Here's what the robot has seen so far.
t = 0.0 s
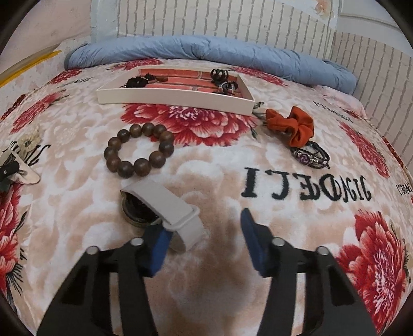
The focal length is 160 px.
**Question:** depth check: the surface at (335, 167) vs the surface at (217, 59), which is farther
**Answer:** the surface at (217, 59)

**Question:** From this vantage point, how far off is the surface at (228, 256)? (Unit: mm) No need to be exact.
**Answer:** 112 millimetres

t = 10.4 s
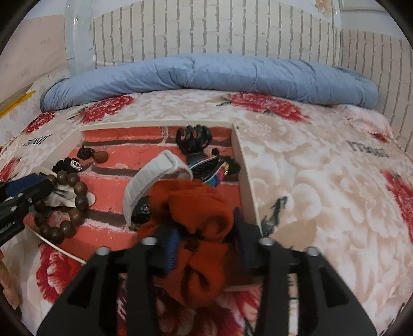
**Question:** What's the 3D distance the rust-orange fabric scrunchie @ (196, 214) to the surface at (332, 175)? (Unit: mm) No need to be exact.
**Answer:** 234 millimetres

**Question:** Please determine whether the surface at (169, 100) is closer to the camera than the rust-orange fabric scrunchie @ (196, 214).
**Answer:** no

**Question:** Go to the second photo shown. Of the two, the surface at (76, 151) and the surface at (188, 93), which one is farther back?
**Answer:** the surface at (188, 93)

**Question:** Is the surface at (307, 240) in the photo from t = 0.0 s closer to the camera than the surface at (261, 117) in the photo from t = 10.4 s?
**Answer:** yes

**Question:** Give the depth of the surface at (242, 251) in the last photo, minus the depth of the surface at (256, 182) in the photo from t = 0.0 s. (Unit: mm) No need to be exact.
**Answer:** -100 millimetres

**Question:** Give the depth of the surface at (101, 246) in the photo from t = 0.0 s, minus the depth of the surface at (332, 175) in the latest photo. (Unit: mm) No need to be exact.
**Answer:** -97 millimetres

